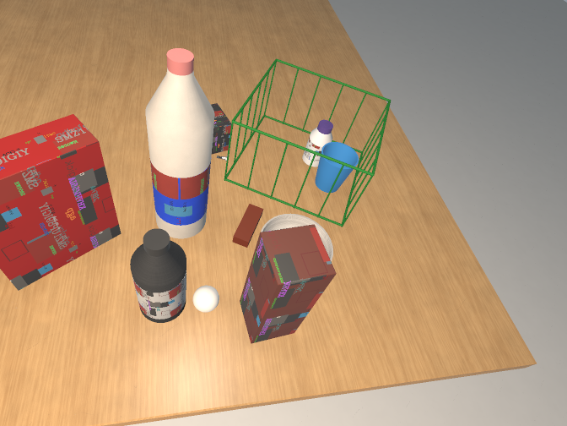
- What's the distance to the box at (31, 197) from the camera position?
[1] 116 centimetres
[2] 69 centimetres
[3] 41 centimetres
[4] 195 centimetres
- [3] 41 centimetres
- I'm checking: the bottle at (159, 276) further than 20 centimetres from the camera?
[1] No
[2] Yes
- [2] Yes
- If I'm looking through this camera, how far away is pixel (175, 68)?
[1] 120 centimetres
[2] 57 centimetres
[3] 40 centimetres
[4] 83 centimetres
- [3] 40 centimetres
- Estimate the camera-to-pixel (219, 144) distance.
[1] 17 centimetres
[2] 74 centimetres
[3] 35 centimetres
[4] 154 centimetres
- [2] 74 centimetres
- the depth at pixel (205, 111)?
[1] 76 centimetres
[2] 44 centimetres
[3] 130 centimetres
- [2] 44 centimetres
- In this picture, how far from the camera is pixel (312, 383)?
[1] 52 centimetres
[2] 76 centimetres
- [1] 52 centimetres
